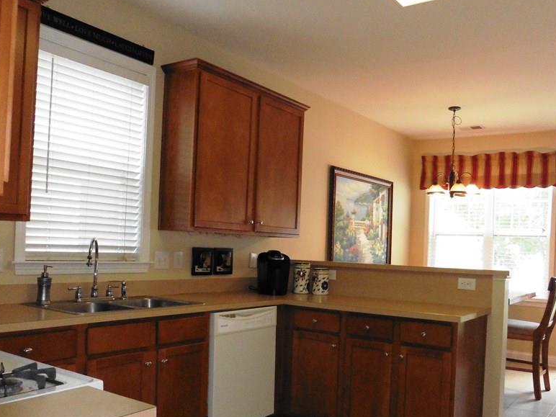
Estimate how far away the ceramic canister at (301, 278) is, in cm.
403.7
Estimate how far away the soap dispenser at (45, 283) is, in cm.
269.2
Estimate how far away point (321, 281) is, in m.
3.967
